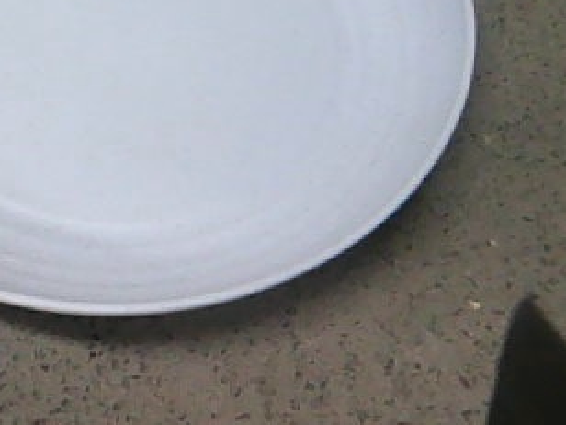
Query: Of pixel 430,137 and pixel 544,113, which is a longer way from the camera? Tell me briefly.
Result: Pixel 544,113.
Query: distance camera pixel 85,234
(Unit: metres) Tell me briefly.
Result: Estimated at 0.267 metres.
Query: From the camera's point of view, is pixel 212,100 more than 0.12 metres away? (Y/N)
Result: Y.
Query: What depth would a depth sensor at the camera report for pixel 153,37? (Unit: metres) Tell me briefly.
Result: Approximately 0.306 metres.
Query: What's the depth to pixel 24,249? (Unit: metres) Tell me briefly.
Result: The depth is 0.257 metres.
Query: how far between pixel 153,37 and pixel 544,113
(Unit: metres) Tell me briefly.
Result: About 0.135 metres.
